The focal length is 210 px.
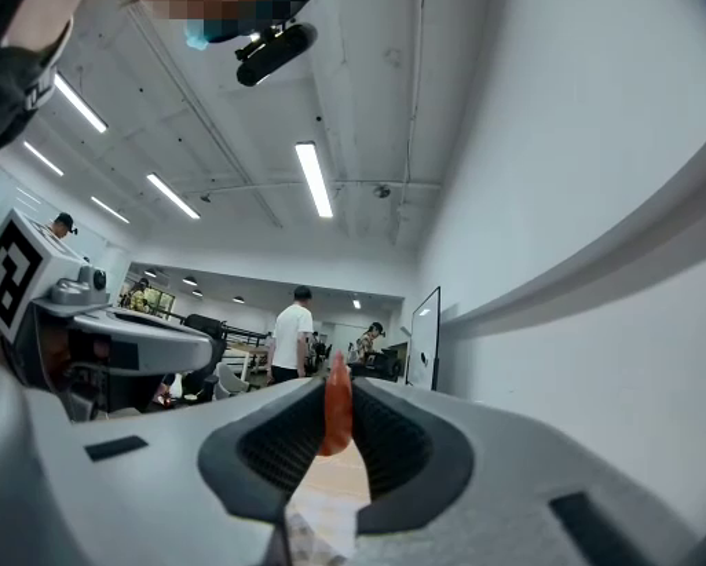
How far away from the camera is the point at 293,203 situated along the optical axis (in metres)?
3.666

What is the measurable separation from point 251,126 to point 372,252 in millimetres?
2973

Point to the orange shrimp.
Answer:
(336, 405)

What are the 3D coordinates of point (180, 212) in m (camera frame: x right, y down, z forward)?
(-4.820, -1.975, 4.520)

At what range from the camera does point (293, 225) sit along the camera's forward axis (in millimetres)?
4421

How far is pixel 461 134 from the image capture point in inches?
60.78

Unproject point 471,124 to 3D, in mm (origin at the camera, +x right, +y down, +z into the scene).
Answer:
(990, -1269, 1317)

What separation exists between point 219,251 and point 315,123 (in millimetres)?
3966

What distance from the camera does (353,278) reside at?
155.95 inches

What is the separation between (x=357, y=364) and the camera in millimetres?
2190

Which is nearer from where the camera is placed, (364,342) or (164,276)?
(364,342)

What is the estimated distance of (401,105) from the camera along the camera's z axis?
1.660 m

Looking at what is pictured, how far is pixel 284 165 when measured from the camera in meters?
2.788

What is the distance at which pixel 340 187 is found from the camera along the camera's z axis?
2852 mm

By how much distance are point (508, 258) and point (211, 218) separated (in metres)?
6.158

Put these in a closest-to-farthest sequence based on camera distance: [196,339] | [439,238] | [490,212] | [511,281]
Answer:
1. [196,339]
2. [511,281]
3. [490,212]
4. [439,238]

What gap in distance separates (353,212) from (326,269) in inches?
50.51

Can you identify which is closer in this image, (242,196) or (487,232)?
(487,232)
